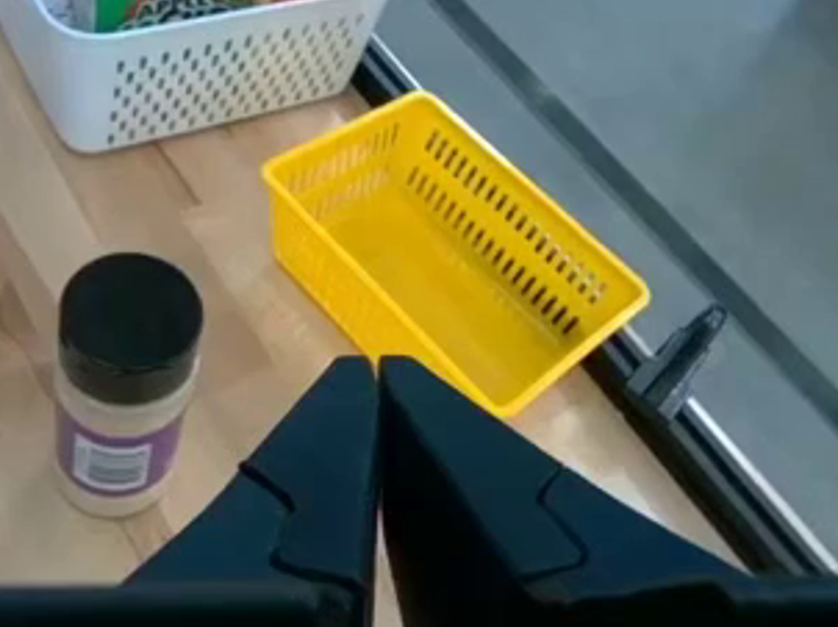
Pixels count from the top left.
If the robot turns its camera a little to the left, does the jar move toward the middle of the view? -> yes
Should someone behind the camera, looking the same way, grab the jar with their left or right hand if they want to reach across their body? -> right
